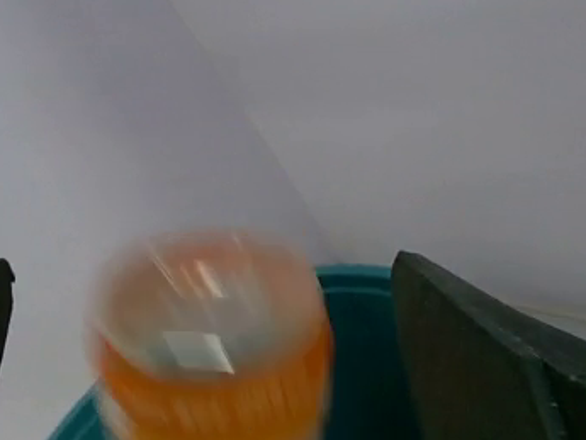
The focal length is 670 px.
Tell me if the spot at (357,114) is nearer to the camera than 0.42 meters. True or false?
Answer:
False
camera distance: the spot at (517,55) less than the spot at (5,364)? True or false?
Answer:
True
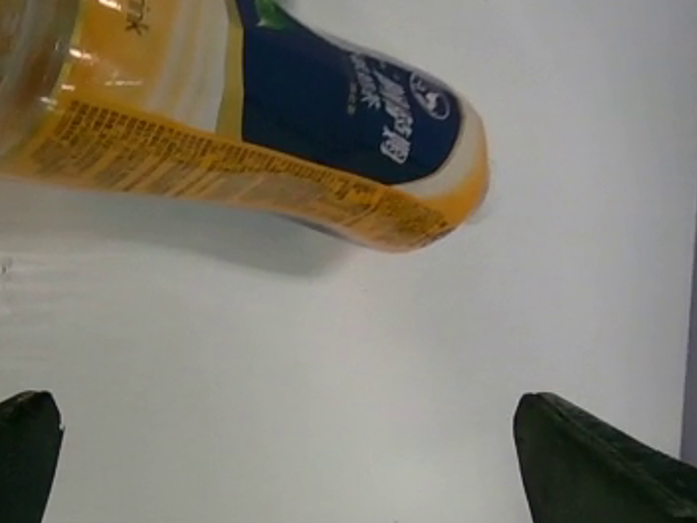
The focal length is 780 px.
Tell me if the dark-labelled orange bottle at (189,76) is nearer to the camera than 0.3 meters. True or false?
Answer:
True
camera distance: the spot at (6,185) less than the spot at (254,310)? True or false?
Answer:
True
